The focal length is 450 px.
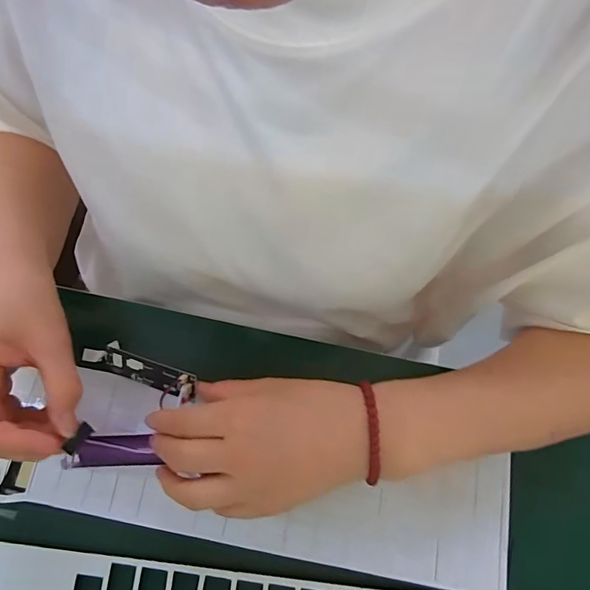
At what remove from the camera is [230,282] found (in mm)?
324

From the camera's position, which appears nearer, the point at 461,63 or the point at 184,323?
the point at 461,63

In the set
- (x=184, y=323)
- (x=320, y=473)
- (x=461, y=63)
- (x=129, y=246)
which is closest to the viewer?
(x=461, y=63)

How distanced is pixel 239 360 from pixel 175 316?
0.343 feet

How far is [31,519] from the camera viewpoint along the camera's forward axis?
0.315 metres

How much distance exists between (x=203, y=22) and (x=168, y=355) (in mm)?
450

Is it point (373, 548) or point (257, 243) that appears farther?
point (373, 548)

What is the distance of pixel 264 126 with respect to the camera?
0.221 m

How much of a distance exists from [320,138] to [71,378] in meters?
0.202

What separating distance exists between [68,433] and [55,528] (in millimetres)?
118

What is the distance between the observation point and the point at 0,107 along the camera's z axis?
32.9 cm

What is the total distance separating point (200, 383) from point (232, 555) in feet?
0.430

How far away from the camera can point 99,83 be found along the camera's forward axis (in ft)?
0.777

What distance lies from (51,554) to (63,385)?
0.500ft

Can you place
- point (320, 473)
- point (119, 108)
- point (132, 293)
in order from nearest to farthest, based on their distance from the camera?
point (119, 108) → point (320, 473) → point (132, 293)

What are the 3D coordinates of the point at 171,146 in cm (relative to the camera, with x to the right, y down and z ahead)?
(-7.0, -8.2, 24.7)

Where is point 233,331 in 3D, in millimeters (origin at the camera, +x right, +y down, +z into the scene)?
(-86, 49, 605)

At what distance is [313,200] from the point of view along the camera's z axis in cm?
25.0

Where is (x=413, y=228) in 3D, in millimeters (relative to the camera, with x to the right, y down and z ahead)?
(65, -37, 266)

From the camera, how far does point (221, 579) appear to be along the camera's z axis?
1.044 feet

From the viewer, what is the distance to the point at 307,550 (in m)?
0.328

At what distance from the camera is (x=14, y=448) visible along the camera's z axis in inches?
9.94

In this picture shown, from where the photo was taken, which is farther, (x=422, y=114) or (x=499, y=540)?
(x=499, y=540)
